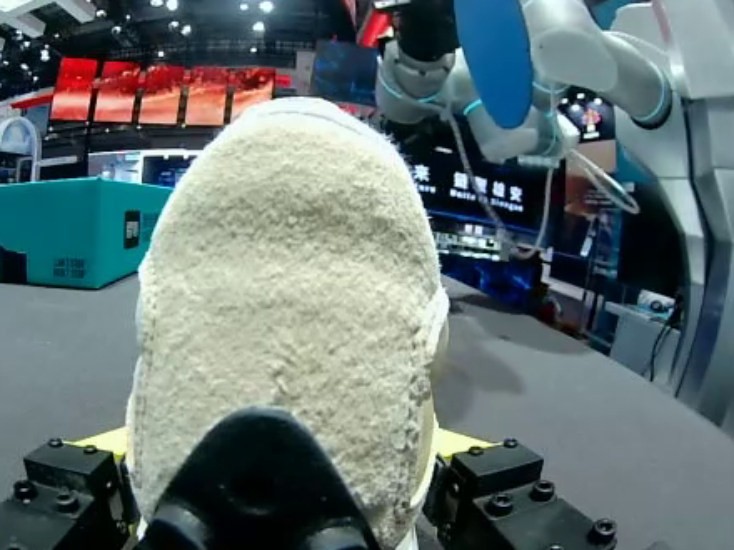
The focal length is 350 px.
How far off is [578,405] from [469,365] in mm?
101

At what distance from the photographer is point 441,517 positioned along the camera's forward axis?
78mm

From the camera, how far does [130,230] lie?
41.9 centimetres

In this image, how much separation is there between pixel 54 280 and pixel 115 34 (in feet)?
19.241

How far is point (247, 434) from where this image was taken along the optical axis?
4.9cm

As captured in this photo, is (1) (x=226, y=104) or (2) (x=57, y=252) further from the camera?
(1) (x=226, y=104)

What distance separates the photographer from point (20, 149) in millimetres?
3056

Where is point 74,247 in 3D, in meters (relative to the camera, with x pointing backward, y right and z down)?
(-0.317, -0.347, -0.041)

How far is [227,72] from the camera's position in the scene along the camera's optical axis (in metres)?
4.264

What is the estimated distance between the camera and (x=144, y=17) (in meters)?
3.434

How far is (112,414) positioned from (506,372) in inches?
11.17

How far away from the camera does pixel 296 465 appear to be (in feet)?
0.164

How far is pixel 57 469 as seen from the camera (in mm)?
46

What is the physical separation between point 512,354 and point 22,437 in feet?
1.249

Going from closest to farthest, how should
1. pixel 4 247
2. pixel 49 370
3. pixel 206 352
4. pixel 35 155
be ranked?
pixel 206 352 → pixel 49 370 → pixel 4 247 → pixel 35 155

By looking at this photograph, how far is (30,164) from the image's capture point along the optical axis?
322.3cm

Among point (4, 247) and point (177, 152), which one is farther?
point (177, 152)

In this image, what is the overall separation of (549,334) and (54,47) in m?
6.822

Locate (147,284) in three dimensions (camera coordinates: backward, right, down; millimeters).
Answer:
(-57, -41, 1)

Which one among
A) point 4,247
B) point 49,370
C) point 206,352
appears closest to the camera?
point 206,352

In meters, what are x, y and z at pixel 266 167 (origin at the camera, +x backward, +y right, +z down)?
(-0.060, -0.018, -0.020)

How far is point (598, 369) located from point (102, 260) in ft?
1.898

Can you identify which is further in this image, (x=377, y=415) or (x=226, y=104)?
(x=226, y=104)
